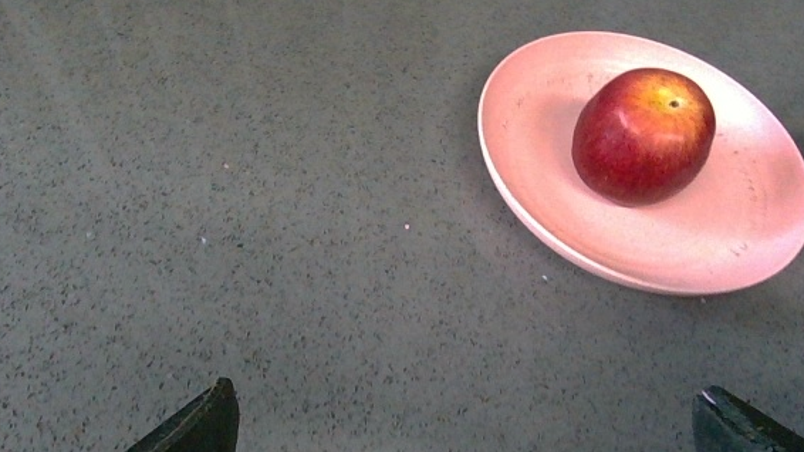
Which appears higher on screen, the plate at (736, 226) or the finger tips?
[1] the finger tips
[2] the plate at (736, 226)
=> 2
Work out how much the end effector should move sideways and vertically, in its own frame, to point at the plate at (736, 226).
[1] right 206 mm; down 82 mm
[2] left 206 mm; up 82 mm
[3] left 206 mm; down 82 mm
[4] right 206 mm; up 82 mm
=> 1
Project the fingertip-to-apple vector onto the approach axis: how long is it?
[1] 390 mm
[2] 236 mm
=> 2
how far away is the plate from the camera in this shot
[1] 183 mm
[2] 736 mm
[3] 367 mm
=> 3
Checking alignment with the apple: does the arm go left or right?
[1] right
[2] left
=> 1
